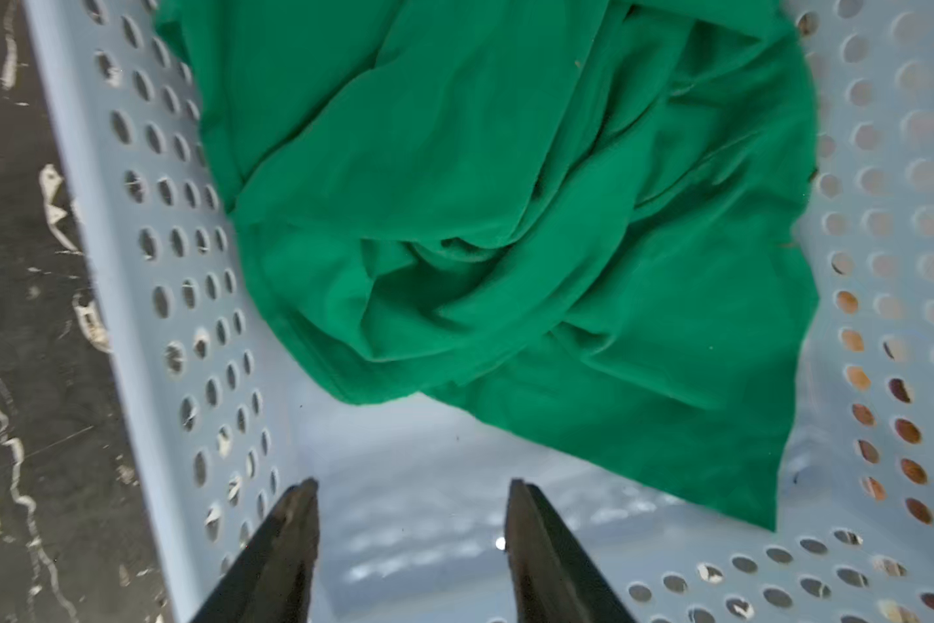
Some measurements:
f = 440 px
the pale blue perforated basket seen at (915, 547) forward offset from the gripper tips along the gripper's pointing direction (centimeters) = 4.4
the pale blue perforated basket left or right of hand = right
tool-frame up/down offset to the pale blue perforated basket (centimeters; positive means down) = 8.1
